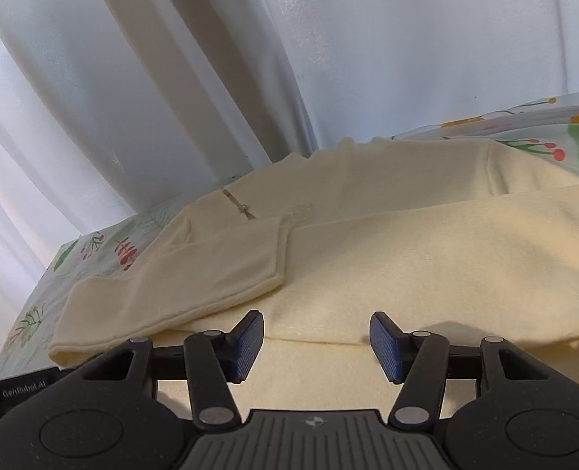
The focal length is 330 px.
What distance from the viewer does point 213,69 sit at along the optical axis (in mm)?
352

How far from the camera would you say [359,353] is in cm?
18.4

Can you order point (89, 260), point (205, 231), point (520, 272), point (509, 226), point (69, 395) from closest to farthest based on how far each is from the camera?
point (69, 395) → point (520, 272) → point (509, 226) → point (205, 231) → point (89, 260)

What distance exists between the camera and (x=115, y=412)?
0.172 feet

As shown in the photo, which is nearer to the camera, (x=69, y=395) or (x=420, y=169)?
(x=69, y=395)

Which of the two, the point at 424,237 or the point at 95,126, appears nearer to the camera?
the point at 424,237

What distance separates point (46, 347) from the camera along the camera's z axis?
1.256 feet

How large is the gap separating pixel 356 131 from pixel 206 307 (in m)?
0.273

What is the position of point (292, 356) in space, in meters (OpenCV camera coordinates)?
(0.001, 0.077, 0.202)

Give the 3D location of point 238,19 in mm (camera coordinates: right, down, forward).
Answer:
(-61, -237, 308)

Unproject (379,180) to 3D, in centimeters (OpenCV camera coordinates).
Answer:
(8.0, -4.9, 28.7)

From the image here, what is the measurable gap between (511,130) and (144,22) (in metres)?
0.411

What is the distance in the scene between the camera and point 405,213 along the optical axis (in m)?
0.233

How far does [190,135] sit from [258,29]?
0.164m

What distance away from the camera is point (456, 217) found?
20.4cm

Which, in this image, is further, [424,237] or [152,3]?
[152,3]

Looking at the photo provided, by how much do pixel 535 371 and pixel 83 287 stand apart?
1.417 feet

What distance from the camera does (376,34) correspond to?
0.977 ft

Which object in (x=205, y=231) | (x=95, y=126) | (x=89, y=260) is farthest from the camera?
(x=89, y=260)

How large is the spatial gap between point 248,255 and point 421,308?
15.4cm

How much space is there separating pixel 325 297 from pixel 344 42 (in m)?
0.268

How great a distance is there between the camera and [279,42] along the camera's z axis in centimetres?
32.4

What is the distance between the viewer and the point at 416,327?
0.169m
